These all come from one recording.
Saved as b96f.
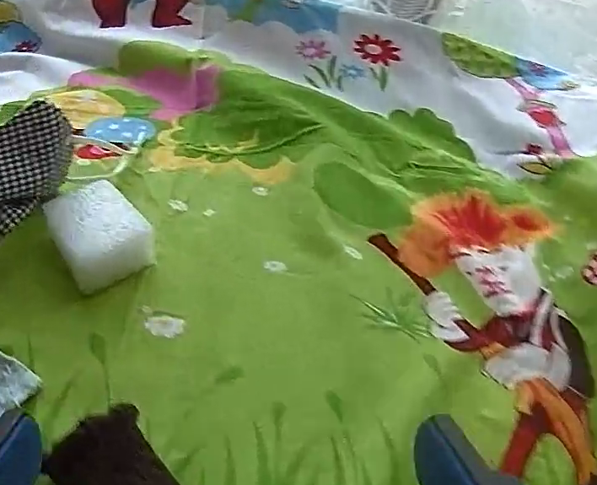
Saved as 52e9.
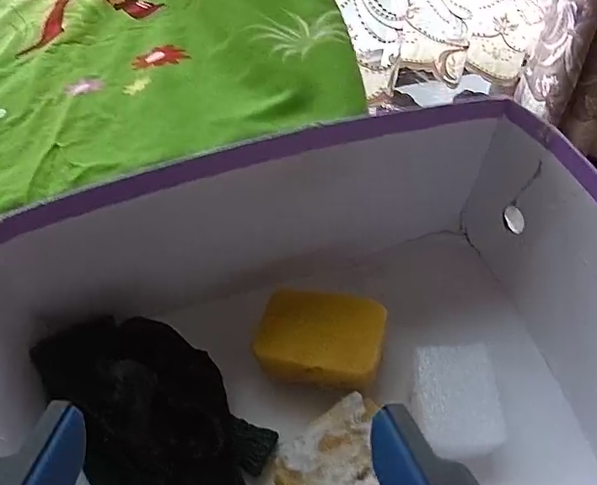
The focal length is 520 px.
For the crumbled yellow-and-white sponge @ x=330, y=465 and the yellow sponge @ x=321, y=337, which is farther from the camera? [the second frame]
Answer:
yellow sponge
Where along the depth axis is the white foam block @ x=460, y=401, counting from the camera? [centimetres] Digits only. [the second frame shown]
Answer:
25.8
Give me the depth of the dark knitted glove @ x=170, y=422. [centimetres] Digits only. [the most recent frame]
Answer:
22.6
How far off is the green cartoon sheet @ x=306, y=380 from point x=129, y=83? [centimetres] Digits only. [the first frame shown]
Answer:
31.3
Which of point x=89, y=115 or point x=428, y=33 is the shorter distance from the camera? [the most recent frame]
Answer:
point x=89, y=115
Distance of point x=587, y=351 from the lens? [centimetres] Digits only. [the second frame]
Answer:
26.3
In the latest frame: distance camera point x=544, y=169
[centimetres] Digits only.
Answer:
27.2
